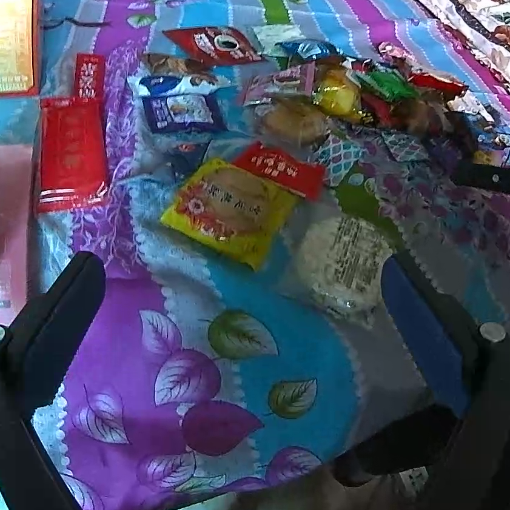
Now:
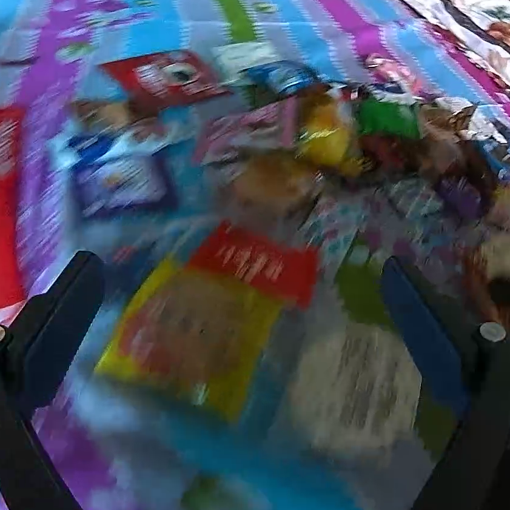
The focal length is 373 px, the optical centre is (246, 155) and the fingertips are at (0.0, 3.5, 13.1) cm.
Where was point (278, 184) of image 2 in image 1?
[298, 119]
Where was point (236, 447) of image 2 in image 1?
[256, 287]
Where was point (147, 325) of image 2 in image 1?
[198, 197]
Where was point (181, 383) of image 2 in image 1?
[220, 238]
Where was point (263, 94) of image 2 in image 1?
[291, 61]
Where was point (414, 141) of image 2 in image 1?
[407, 105]
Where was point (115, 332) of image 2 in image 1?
[175, 199]
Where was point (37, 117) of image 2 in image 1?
[116, 62]
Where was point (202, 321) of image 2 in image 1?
[238, 197]
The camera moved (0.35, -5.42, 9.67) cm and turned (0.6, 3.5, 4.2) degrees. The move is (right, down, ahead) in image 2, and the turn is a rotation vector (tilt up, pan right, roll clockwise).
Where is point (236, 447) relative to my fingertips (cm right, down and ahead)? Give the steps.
Same point in image 1: (256, 287)
Lens distortion: too large to triangulate
Depth ~ 14.9 cm
Right of the camera ~ -0.5 cm
Down from the camera ~ 15.1 cm
From the fingertips = (right, down, depth) - fingertips = (-0.5, 15.1, 14.9) - (0.0, 3.5, 13.1) = (-0.5, 11.6, 1.8) cm
If I closed now, would that point be between the fingertips? no
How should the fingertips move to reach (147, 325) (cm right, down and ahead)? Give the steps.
Same point in image 1: (198, 197)
Lens distortion: too large to triangulate
Depth ~ 17.8 cm
Right of the camera ~ -5.3 cm
Down from the camera ~ 9.0 cm
From the fingertips = (right, down, depth) - fingertips = (-5.3, 9.0, 17.8) - (0.0, 3.5, 13.1) = (-5.3, 5.5, 4.7) cm
If I closed now, would that point be between the fingertips? no
